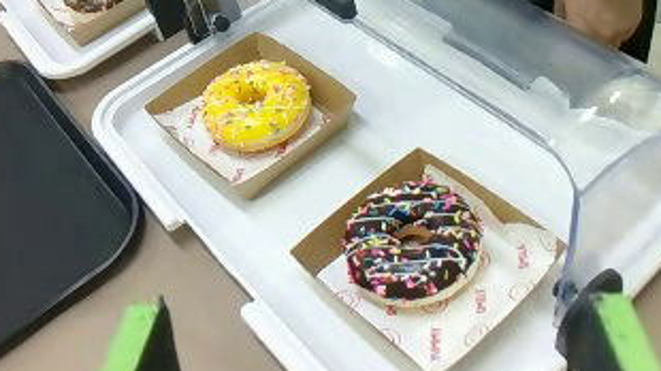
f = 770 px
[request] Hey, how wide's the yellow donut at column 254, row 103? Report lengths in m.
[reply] About 0.093 metres
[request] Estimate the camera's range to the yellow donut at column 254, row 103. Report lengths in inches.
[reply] About 25.1 inches
